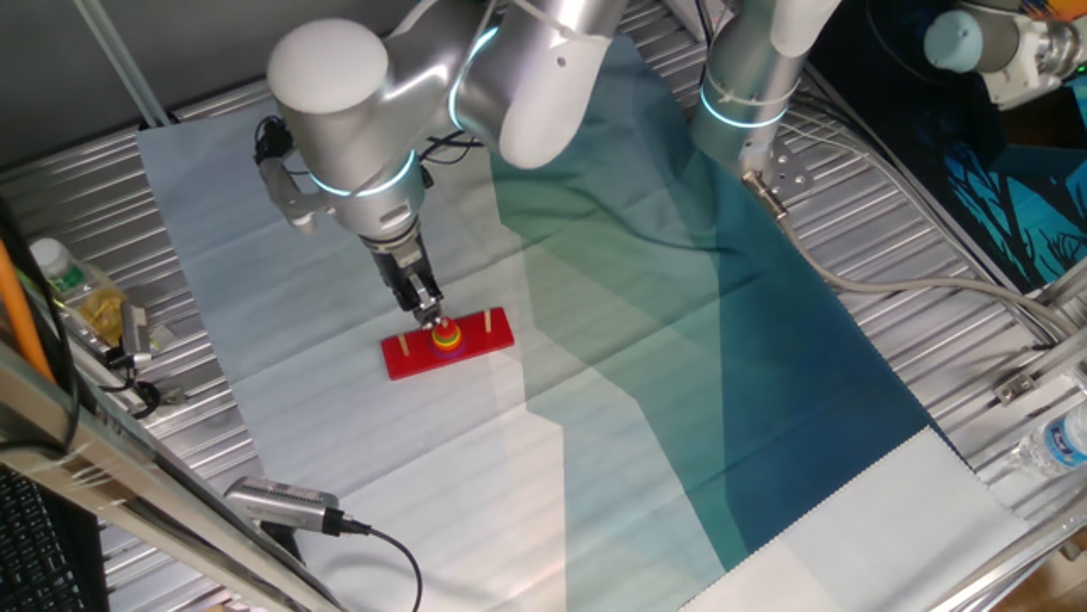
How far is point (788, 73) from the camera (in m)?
1.014
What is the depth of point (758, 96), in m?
1.036
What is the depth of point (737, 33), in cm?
98.0
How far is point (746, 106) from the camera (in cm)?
105.5
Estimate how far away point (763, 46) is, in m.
0.965
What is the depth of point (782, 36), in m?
0.938
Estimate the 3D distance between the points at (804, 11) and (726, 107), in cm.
19.2
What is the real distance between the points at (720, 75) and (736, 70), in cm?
2.9
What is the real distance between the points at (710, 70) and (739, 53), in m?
0.069
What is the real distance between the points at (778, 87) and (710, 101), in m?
0.096
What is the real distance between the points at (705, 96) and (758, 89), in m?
0.089
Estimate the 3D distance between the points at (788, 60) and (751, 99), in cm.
7.3
